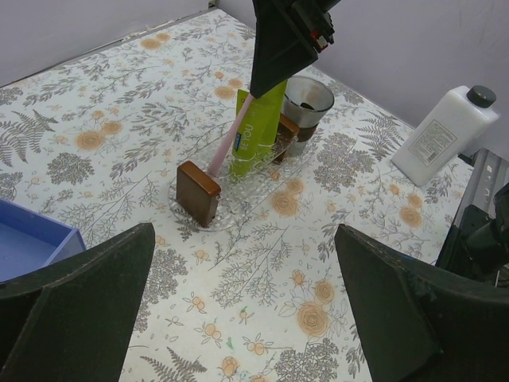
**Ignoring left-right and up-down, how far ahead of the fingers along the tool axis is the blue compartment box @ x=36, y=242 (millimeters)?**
Still 108 millimeters.

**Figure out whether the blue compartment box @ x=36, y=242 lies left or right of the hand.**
Going by the photo, left.

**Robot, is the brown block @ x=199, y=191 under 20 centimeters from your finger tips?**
No.

